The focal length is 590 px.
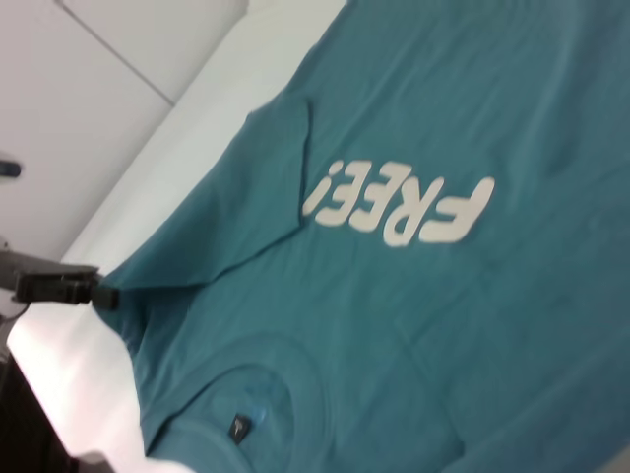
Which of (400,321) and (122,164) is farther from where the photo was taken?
(122,164)

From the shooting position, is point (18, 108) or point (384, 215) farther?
point (18, 108)

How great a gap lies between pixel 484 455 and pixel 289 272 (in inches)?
8.63

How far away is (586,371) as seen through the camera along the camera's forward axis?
245mm

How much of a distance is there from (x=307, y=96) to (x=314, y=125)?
2.30 inches

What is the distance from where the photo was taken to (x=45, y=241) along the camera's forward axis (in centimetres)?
87.1

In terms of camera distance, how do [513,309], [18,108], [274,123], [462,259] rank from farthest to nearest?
[18,108] > [274,123] > [462,259] > [513,309]

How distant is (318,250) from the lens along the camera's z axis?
17.15 inches

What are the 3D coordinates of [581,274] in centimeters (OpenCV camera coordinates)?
(11.9, 1.6, 27.4)

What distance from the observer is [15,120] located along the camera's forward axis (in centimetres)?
83.0

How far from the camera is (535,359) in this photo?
10.40 inches

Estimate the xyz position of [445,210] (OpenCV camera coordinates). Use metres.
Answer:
(0.076, -0.018, 0.364)

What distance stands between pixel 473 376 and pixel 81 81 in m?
0.786

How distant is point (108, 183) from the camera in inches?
35.89

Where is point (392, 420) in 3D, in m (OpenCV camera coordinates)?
(0.036, 0.090, 0.299)

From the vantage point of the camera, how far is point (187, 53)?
0.960 m

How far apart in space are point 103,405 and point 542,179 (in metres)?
0.398

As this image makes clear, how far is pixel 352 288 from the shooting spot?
14.89 inches

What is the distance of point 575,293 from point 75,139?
78.8cm

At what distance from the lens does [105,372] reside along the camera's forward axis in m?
0.547

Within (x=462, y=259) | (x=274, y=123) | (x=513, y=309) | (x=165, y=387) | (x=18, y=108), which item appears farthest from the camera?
(x=18, y=108)

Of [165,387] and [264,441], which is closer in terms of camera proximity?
[264,441]

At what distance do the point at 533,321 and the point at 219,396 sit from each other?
0.730 feet
